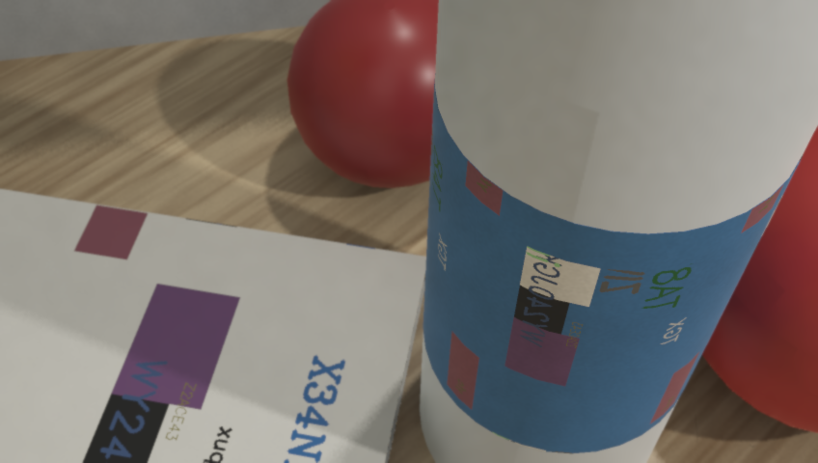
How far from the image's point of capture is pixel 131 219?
0.272 metres

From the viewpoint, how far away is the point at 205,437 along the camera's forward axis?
0.232m

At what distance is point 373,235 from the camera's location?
0.922 feet

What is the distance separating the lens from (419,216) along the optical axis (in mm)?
286

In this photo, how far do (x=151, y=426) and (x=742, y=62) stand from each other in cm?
17.0

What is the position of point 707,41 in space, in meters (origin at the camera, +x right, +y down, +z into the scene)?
(0.035, -0.022, 0.114)

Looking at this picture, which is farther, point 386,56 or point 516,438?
point 386,56

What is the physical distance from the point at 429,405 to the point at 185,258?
8.4 cm

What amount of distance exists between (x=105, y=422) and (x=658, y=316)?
5.58 inches

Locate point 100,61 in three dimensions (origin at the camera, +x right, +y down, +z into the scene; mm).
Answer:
(-104, -57, 324)

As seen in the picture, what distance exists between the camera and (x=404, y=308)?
0.255 metres

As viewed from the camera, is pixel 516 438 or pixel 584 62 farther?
pixel 516 438

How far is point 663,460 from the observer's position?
24.0 cm

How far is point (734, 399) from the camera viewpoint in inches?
9.86

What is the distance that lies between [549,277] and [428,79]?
0.110 m

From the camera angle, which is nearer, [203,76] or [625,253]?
[625,253]

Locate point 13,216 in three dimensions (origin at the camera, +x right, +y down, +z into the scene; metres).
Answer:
(-0.112, -0.004, 0.272)

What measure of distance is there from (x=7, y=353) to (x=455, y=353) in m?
0.125

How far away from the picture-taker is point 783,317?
20.4 cm

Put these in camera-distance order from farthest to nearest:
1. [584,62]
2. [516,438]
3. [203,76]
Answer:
1. [203,76]
2. [516,438]
3. [584,62]

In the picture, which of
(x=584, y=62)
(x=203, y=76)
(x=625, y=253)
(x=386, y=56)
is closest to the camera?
(x=584, y=62)

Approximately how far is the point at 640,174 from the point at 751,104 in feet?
0.055

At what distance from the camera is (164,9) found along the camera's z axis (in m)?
0.319
